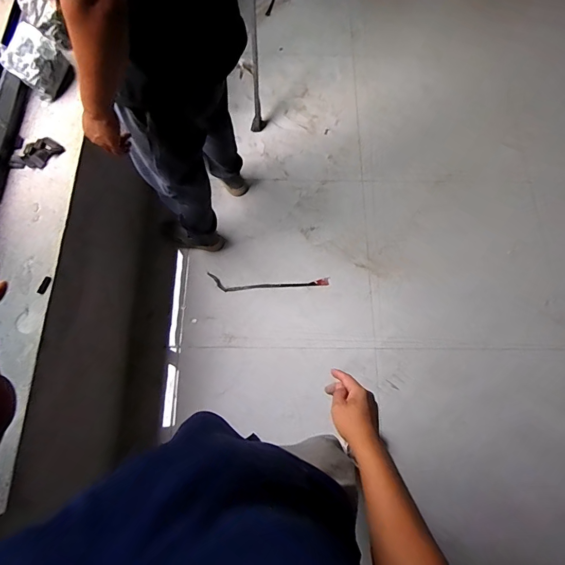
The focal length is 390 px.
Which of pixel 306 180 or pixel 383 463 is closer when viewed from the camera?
pixel 383 463

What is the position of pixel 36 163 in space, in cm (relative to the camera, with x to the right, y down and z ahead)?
(-73.7, -35.6, 115.5)

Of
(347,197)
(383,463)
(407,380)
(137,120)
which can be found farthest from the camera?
(347,197)

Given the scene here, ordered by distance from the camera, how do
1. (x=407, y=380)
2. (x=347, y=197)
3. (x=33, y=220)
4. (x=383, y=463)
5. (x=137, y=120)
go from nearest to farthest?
1. (x=383, y=463)
2. (x=137, y=120)
3. (x=33, y=220)
4. (x=407, y=380)
5. (x=347, y=197)

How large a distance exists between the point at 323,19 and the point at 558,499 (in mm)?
2547

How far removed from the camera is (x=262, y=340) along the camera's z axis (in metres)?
1.60

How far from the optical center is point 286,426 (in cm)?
147.0

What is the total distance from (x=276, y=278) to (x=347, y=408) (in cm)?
109.8

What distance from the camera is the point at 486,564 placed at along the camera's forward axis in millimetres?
1452

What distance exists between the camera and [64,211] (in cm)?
109.7

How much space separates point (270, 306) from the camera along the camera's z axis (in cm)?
165.0

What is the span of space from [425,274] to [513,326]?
0.44 m

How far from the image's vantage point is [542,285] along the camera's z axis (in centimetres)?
165.3

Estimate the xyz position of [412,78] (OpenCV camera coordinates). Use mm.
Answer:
(698, -1090, 2063)

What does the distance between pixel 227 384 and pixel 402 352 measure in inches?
28.07

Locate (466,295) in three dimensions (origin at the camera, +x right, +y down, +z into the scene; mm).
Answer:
(818, 56, 1708)

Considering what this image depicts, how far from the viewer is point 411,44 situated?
2.21 metres

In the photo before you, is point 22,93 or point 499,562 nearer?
point 22,93

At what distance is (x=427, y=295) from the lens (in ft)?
5.46

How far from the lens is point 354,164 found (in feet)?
6.09

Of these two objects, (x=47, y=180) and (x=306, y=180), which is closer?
(x=47, y=180)

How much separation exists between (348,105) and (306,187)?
0.53 m

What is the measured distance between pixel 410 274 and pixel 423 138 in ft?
2.37
